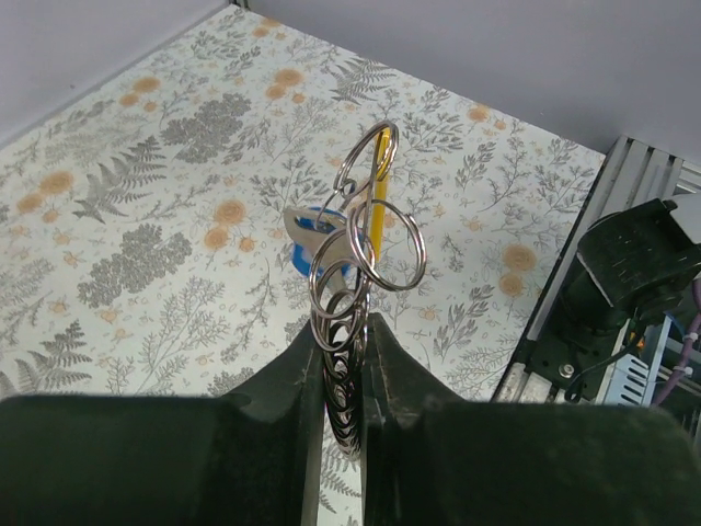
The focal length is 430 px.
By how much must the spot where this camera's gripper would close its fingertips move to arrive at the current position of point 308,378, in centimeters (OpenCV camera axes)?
(-0.5, 0.4, -6.2)

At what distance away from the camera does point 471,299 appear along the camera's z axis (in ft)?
1.56

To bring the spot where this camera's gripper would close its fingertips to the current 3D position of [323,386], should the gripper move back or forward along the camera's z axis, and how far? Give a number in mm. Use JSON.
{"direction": "back", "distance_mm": 37}

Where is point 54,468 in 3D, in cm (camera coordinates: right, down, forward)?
(-2.1, 1.4, 3.0)

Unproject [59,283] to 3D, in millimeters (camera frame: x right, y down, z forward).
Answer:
(-330, 16, 474)

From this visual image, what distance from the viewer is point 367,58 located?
713mm

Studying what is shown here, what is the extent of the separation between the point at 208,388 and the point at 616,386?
40.8cm

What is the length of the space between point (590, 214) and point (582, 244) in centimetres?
18.7

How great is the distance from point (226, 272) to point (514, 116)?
51.6 centimetres

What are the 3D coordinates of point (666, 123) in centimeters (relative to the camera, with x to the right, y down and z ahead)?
(43.0, -19.9, 57.7)

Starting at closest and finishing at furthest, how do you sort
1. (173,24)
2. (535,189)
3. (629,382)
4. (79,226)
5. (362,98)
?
(629,382), (79,226), (535,189), (362,98), (173,24)

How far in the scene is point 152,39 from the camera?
719 millimetres

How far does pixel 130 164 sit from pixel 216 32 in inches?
13.07

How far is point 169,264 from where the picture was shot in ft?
1.61

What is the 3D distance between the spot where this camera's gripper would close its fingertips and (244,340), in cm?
32.0

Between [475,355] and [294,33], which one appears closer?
[475,355]

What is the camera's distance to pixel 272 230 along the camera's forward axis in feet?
1.70

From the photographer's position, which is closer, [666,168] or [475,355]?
[475,355]

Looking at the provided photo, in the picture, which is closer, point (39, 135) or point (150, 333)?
point (150, 333)

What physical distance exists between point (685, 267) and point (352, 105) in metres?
0.48

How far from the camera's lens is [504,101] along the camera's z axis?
67.6 centimetres

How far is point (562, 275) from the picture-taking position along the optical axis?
49.1cm

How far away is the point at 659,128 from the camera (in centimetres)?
58.6

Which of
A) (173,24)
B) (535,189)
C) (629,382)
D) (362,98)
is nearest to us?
(629,382)

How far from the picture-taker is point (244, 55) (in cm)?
70.8

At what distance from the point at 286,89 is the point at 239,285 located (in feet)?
1.16

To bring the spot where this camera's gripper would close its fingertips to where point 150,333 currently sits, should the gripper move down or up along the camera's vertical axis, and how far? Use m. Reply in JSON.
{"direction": "down", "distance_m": 0.050}
